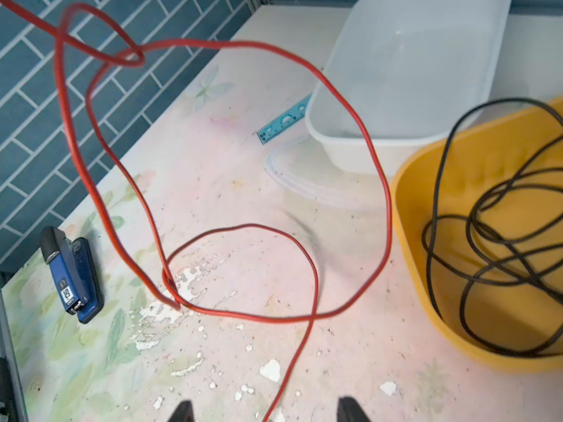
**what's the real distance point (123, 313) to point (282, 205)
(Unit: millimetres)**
238 millimetres.

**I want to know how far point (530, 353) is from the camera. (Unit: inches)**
9.1 inches.

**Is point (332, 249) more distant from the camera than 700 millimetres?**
No.

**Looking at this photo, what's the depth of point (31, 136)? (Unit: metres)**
0.554 metres.

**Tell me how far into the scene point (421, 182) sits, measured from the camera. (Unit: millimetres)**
291 millimetres.

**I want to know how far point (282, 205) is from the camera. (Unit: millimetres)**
395 millimetres.

